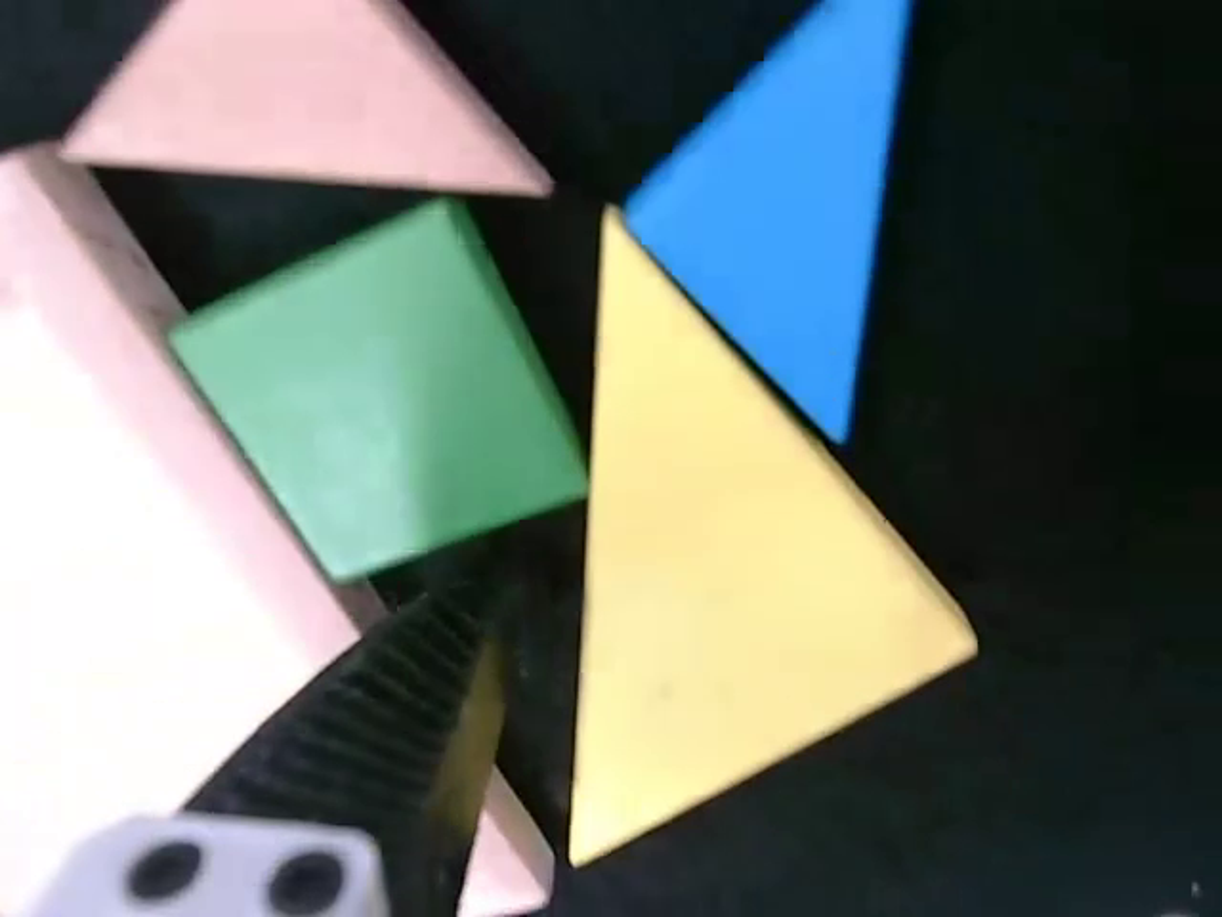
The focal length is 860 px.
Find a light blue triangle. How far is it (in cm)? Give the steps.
Pixel: (802, 211)
Endpoints: (639, 187), (879, 222)
Size in the image = √((879 − 639)² + (222 − 187)²) = 243 px
Actual size ≈ 2.4 cm
Distance from the camera = focal length × actual size ÷ size in the image = 860 × 2.4 ÷ 243 = 8.5 cm
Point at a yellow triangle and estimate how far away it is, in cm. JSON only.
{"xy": [736, 595], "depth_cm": 11.2}
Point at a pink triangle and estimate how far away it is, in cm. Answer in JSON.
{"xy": [306, 98], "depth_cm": 8.4}
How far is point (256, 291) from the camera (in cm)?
9.3
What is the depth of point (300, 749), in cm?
8.7
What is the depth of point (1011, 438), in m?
0.10
